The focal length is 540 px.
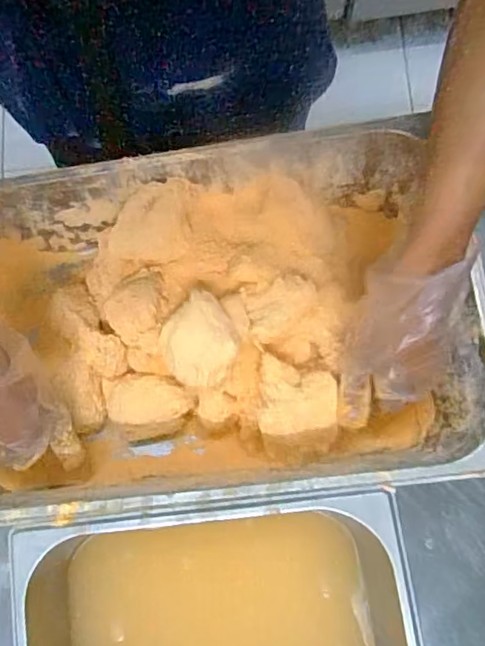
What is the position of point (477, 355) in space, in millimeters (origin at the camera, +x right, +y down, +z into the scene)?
(195, 28, 484)

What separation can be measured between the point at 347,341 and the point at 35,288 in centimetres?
37.5

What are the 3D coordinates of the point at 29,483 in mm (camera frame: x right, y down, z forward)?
(-236, 178, 572)

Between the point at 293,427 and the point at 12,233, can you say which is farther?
the point at 12,233

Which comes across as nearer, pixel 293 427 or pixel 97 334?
pixel 293 427

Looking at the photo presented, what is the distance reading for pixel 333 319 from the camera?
1.801ft

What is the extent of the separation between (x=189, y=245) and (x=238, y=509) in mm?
267

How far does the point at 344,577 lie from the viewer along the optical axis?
51.1 cm

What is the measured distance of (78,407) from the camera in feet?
1.849

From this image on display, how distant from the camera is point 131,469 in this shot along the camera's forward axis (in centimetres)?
58.2

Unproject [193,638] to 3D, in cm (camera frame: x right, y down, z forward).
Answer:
(-4.6, 30.2, 50.4)

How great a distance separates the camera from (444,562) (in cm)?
56.6

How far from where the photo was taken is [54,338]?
2.004ft

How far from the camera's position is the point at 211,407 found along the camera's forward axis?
1.809 feet

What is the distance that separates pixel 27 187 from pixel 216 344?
24.2 centimetres

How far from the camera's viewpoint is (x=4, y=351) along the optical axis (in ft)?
1.474

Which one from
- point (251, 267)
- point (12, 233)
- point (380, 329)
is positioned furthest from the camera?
point (12, 233)

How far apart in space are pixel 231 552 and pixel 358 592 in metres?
0.121

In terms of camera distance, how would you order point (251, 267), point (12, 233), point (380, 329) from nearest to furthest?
point (380, 329) → point (251, 267) → point (12, 233)

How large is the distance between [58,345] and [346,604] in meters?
0.401

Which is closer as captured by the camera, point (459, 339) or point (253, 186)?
point (459, 339)

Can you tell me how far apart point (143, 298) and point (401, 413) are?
293 millimetres

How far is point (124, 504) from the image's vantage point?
1.456 feet
